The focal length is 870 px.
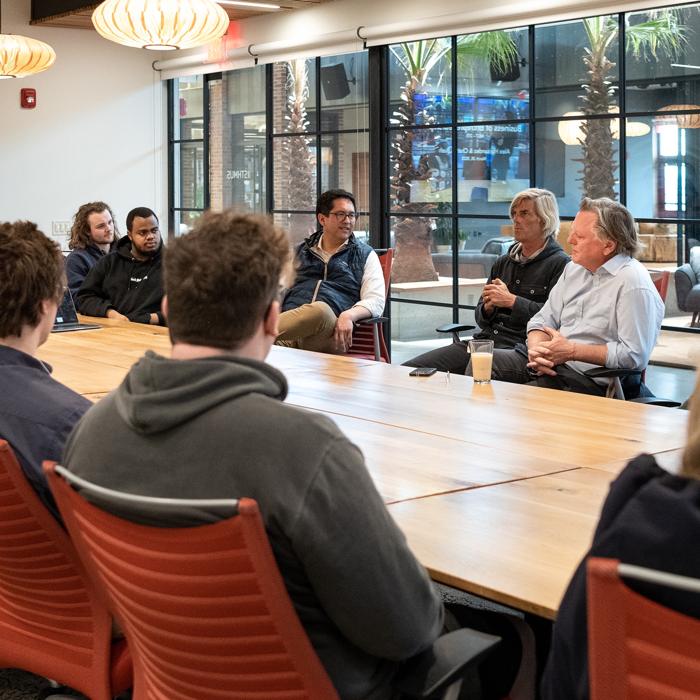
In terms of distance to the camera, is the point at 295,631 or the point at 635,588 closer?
the point at 635,588

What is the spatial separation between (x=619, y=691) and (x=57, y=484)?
74cm

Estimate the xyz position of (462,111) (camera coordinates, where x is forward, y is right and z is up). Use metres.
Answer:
(5.82, 0.75, 1.59)

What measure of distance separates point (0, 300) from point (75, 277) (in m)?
3.46

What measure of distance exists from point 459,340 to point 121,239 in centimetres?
193

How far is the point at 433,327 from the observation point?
6273 mm

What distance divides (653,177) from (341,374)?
276 cm

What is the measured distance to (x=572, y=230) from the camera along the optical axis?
3.47 meters

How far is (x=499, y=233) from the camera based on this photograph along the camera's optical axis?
5.73 m

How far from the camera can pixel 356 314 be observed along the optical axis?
4.31 metres

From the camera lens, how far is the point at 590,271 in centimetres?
351

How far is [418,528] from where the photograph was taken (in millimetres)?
1460

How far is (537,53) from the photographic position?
5.32 metres

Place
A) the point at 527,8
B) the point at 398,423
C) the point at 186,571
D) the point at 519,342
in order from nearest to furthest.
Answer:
the point at 186,571
the point at 398,423
the point at 519,342
the point at 527,8

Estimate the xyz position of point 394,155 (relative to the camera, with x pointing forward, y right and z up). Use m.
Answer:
(6.27, 0.32, 1.40)

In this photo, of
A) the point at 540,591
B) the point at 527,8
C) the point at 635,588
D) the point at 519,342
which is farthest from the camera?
the point at 527,8

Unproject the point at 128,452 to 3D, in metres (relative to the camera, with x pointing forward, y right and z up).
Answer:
(1.12, -0.29, -0.13)

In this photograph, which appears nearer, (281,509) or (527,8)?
(281,509)

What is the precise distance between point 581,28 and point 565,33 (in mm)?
110

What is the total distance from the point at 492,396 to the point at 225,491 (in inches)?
62.8

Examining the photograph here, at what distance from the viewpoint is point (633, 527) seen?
0.84m

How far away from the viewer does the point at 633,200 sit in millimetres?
4953

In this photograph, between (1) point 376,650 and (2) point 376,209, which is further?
(2) point 376,209
